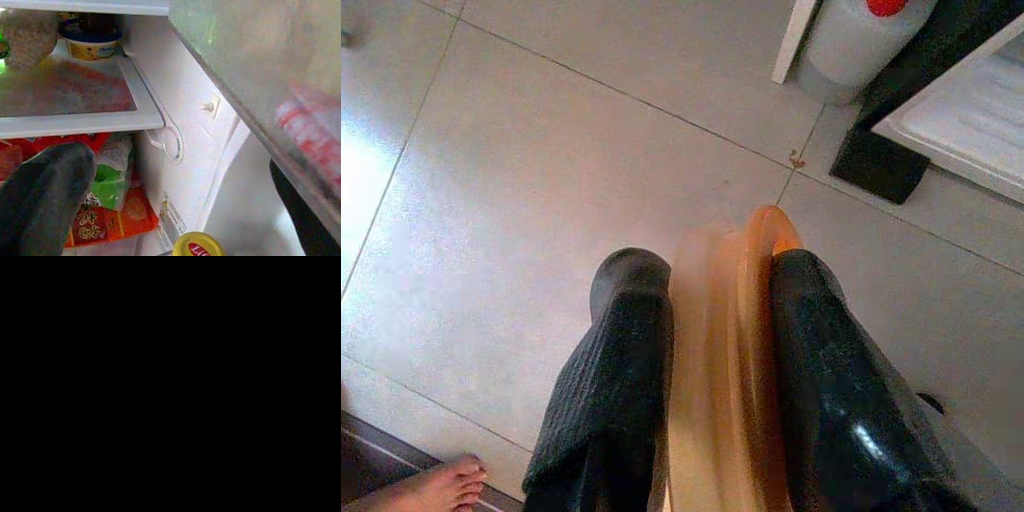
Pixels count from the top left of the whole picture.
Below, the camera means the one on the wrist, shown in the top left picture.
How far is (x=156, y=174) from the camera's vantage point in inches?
19.00

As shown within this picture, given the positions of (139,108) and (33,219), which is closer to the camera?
(33,219)

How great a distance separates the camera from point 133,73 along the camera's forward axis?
0.504m

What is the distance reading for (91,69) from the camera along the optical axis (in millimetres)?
510

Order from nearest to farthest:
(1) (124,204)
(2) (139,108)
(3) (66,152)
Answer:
1. (3) (66,152)
2. (2) (139,108)
3. (1) (124,204)

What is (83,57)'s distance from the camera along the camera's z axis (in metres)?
0.552

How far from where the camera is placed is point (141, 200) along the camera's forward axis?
54.0 centimetres

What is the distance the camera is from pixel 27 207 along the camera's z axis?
6.0 cm

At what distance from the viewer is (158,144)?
0.449 m

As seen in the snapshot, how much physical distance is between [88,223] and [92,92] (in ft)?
0.735

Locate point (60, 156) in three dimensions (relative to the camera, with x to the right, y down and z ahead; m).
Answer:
(-0.030, 0.008, 0.079)

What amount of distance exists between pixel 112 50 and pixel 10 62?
0.604ft

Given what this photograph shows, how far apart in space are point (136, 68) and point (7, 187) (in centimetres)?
46.8

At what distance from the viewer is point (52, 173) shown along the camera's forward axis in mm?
70

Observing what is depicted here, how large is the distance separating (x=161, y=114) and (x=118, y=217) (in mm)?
215

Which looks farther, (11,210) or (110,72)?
(110,72)

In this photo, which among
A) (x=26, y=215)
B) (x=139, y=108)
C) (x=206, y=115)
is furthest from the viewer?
(x=139, y=108)

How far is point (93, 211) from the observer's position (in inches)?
19.96

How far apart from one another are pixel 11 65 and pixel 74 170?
1.534 ft

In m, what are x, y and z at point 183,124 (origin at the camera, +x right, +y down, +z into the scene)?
(0.015, -0.004, 0.355)

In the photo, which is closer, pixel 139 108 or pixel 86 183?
pixel 86 183

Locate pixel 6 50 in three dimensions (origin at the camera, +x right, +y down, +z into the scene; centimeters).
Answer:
(-26.9, -12.7, 47.0)

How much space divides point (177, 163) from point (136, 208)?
0.577 feet
